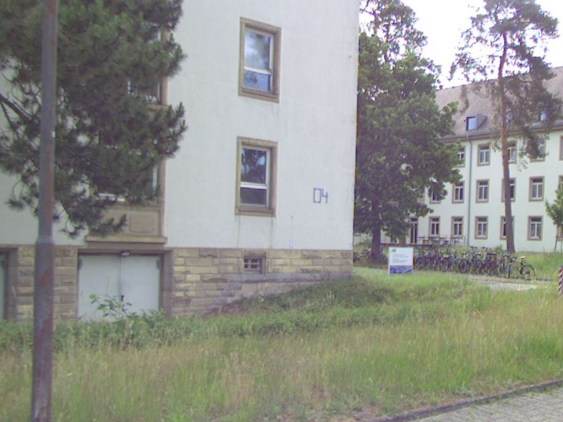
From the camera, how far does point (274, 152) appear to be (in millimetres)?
21062

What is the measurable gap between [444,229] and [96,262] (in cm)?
5606

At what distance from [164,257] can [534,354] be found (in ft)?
43.6

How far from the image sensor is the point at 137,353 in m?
6.53

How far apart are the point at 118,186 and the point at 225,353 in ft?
13.5

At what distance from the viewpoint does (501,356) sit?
7.16 m

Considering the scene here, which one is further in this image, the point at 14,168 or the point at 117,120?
the point at 117,120

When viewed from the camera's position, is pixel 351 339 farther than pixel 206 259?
No

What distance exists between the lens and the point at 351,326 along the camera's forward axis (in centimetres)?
894

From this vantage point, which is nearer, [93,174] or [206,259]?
[93,174]

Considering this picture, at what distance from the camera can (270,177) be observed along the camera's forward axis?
2110cm

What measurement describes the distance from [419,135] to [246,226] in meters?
18.3

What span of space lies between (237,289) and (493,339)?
1305cm

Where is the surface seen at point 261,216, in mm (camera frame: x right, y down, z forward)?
(-583, 187, 20769)

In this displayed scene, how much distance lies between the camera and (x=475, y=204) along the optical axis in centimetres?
6663

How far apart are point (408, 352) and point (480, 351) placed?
0.77 m

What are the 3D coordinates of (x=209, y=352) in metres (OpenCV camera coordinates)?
(-0.66, 1.24, 6.09)

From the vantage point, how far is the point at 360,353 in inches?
263

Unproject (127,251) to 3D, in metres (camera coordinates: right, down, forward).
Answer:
(-4.13, 1.07, 18.14)

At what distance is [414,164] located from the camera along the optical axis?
3609 cm

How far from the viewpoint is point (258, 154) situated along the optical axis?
80.3 feet

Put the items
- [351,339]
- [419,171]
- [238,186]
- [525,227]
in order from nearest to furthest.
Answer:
[351,339] < [238,186] < [419,171] < [525,227]

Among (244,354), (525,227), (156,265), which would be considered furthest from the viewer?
(525,227)
